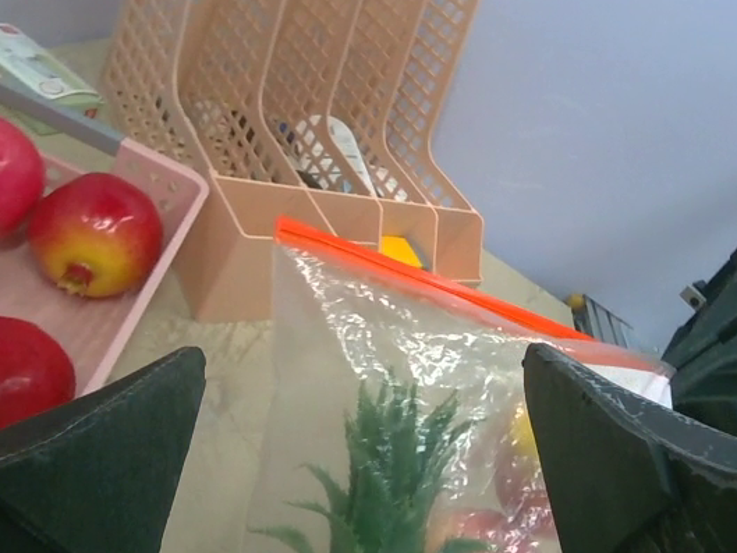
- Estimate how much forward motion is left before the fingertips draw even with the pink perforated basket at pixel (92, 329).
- Approx. 11.6 centimetres.
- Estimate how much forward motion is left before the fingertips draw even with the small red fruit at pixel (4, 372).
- Approx. 3.8 centimetres.
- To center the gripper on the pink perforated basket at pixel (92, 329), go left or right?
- Easy: left.
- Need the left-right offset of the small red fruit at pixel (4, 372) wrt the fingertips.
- 15.4 centimetres to the left, approximately.
